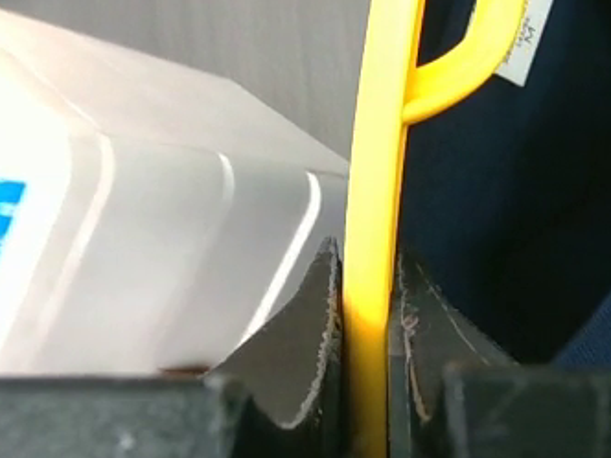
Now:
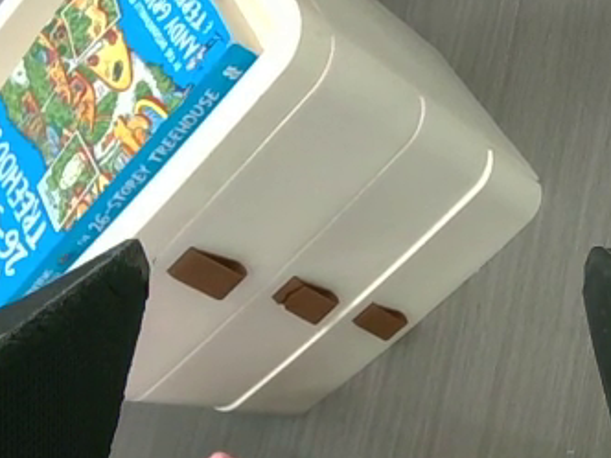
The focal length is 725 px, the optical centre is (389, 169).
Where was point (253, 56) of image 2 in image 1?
[20, 185]
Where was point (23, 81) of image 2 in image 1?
out of view
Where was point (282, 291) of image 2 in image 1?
hidden
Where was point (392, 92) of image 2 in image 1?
[190, 165]
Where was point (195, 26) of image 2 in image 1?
out of view
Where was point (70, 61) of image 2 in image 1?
out of view
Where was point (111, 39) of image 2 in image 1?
out of view
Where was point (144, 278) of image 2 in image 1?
on the gripper
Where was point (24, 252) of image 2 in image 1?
out of view
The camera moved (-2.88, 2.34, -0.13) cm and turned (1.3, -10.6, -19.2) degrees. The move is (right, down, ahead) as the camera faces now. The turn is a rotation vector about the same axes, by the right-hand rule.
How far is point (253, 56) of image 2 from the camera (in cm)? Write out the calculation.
Match in image 1: (20, 185)
Lens distortion: small
Corrected for the turn = (20, 185) rotated by (-1.3, 10.6, 19.2) degrees = (185, 107)
Disparity in x = 185 − 253 = -68 px
Pixels from centre = 185 − 389 = -204 px
Depth = (focal length × move right − pixels from centre × move ahead) ÷ disparity = (725 × (-2.88) − (-204) × (-0.13)) ÷ (-68) = (-2088 − 26.52) ÷ (-68) = -2114.52 ÷ (-68) = 31.1 cm
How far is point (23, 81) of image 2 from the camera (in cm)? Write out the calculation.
Match in image 1: out of view, so can't triangulate
Estimated depth ≈ 40.7 cm
